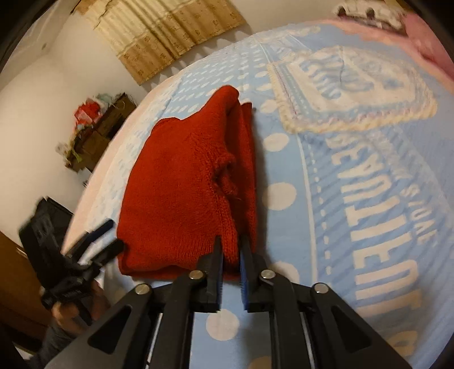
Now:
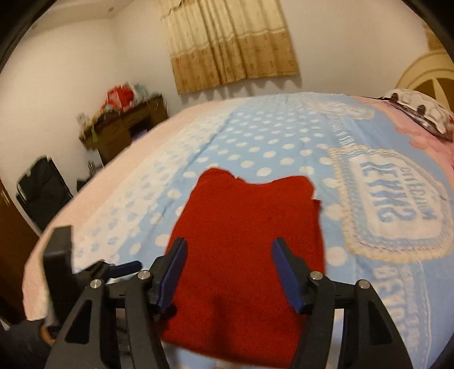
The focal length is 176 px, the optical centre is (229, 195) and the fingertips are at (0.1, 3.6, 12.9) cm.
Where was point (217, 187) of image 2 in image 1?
[161, 133]
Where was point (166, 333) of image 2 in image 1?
[126, 265]
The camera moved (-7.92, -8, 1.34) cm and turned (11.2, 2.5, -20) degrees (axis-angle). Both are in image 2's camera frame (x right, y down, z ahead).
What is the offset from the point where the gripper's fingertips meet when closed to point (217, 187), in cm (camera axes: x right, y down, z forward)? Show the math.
Match in image 1: (161, 133)
Lens distortion: too large to triangulate
Depth by eye ≈ 30.3 cm
Right of the camera = (x - centre x) × depth / focal length = (217 - 229) × 30.3 / 176 = -2.1 cm
Down from the camera = (y - centre y) × depth / focal length = (187 - 195) × 30.3 / 176 = -1.4 cm
Offset = (right, down, depth) - fingertips = (-2.1, -1.4, 30.3) - (0.1, 3.6, 12.9) = (-2.2, -5.0, 17.4) cm
Between the fingers? no
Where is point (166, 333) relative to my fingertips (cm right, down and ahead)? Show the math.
Match in image 1: (126, 265)
Lens distortion: too large to triangulate
Depth by eye ≈ 13.7 cm
Right of the camera ≈ -6.9 cm
Down from the camera ≈ 15.0 cm
Offset = (right, down, depth) - fingertips = (-6.9, 15.0, 13.7) - (0.1, 3.6, 12.9) = (-7.0, 11.4, 0.8) cm
Between the fingers? no
